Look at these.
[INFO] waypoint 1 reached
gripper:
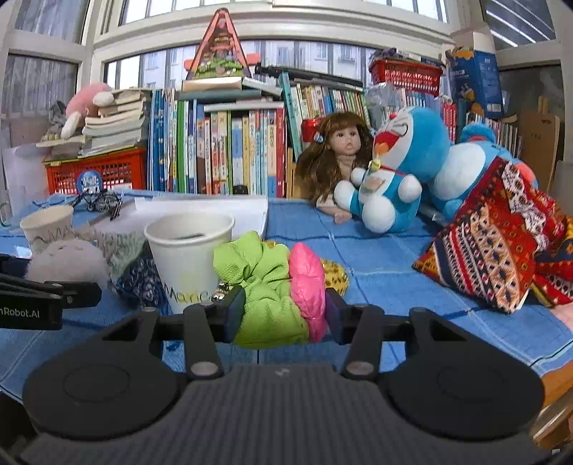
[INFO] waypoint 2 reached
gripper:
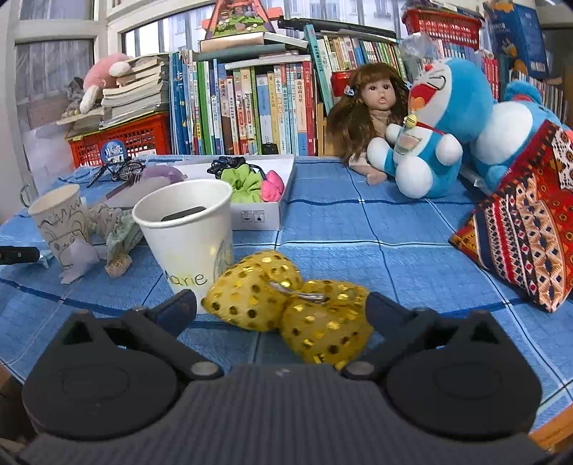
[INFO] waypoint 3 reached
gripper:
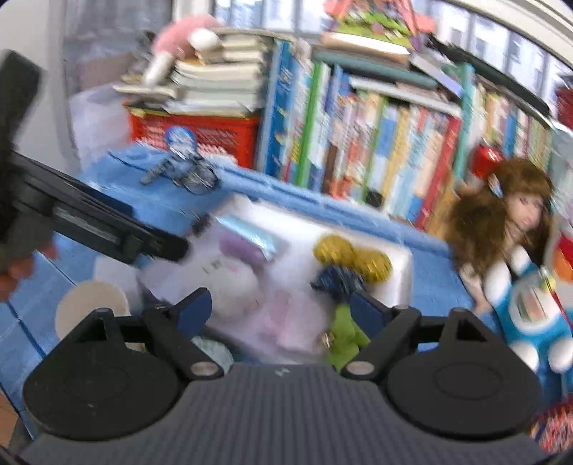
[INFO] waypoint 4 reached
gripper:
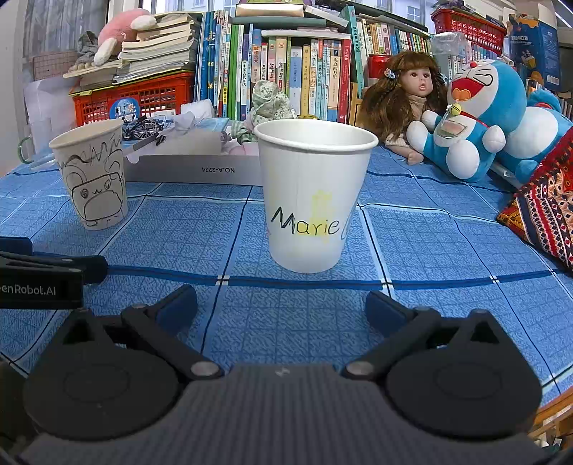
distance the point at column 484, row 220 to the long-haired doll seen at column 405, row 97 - 0.303 m
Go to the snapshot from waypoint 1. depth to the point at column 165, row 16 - 0.620 m
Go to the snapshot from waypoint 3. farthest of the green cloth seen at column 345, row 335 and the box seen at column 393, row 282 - The box
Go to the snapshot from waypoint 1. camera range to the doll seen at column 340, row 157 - 0.539 m
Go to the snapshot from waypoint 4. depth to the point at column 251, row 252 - 0.189 m
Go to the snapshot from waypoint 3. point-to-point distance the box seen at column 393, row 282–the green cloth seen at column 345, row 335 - 0.145 m
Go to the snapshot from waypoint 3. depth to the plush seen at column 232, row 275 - 0.272 m
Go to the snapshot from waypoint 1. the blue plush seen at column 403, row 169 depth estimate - 0.386 m
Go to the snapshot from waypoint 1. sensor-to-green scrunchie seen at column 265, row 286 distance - 0.141 m
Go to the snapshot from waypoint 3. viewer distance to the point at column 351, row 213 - 0.471 m
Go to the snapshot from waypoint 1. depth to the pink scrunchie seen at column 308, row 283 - 0.135 m
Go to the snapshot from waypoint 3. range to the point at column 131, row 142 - 0.604 m
